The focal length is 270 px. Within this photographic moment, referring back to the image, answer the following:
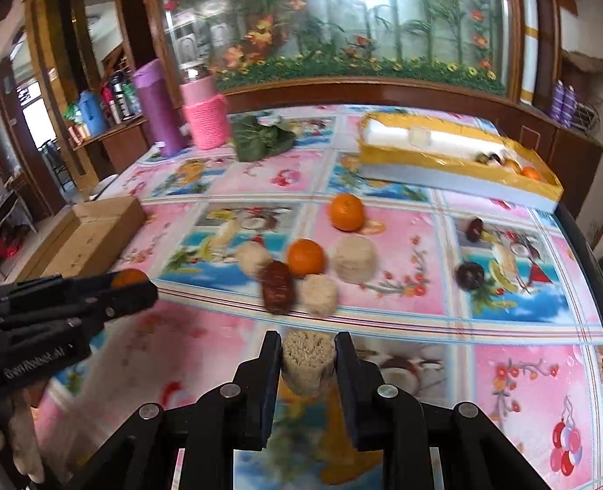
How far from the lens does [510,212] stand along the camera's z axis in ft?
0.847

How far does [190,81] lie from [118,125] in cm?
144.1

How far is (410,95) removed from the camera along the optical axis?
3.372ft

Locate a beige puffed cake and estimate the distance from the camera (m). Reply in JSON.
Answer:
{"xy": [308, 363], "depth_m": 0.102}

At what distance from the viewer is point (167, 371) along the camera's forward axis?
0.171 m

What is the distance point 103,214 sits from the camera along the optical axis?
350 millimetres

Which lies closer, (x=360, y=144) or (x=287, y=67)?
(x=360, y=144)

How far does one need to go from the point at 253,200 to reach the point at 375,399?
0.929 feet

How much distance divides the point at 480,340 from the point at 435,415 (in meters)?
0.135

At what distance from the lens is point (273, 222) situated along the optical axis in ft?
0.932

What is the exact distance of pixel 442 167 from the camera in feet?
0.904

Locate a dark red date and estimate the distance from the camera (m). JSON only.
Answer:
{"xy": [278, 287], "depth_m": 0.192}

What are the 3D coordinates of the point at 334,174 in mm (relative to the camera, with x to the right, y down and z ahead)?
(42, -93, 344)

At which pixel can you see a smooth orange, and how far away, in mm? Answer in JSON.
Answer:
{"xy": [305, 257], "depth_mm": 208}

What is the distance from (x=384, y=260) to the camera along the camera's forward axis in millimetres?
228

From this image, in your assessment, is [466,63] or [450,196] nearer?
[450,196]

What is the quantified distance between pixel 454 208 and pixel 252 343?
25.5 centimetres

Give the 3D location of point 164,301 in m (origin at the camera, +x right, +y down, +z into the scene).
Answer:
(-0.127, 0.050, 0.223)

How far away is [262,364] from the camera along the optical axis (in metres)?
0.090

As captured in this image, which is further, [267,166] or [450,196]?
[267,166]

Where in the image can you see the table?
(523, 387)
